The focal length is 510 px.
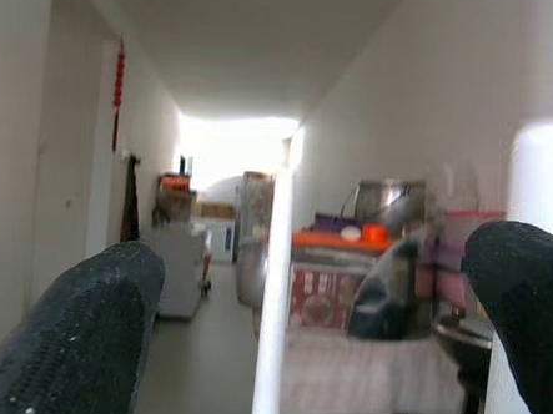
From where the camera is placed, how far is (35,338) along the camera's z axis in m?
0.07

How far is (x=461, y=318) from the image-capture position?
1.26 metres

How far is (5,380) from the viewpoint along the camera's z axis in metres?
0.06

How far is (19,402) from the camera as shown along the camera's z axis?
6.0 cm

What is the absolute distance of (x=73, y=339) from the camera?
69 millimetres

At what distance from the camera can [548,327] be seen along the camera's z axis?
7.6 cm

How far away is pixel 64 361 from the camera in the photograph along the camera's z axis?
0.217 ft

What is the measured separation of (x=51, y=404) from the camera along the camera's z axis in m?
0.06

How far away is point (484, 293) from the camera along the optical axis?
0.313ft
